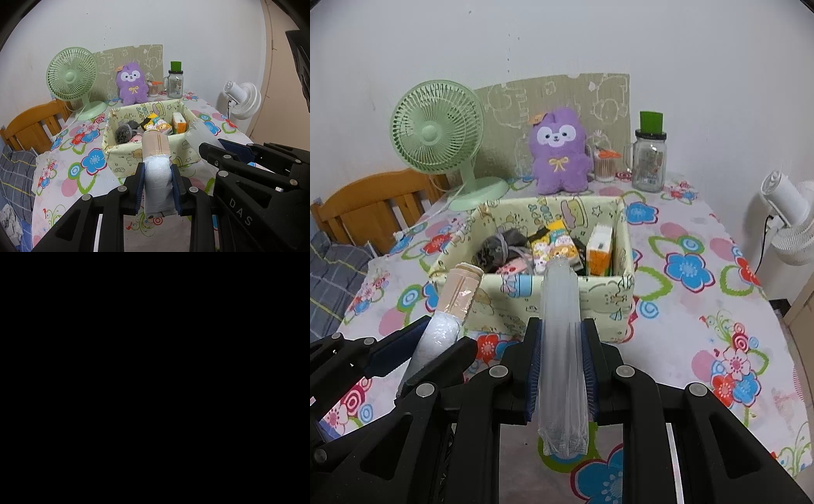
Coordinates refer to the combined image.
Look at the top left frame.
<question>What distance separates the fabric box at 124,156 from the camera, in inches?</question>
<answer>The camera is 7.7 inches from the fabric box at 124,156.</answer>
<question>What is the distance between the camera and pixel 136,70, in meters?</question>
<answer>Around 0.507 meters.</answer>
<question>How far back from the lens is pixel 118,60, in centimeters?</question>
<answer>Around 50.1 centimeters.</answer>
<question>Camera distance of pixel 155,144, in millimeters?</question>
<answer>123 millimeters from the camera.</answer>
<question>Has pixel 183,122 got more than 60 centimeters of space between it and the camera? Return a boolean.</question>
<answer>false</answer>
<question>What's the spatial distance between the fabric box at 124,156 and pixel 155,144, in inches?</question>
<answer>Close to 3.7 inches.</answer>
